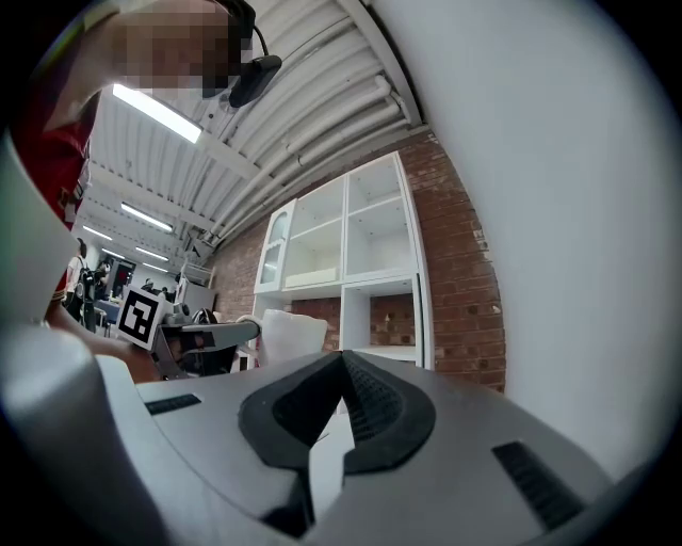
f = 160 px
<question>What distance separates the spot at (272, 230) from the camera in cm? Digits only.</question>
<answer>112.4</answer>
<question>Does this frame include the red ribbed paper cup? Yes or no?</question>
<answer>No.</answer>
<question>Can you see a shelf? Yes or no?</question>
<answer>Yes.</answer>
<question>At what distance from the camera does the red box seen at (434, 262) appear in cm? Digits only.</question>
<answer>Not in this picture.</answer>
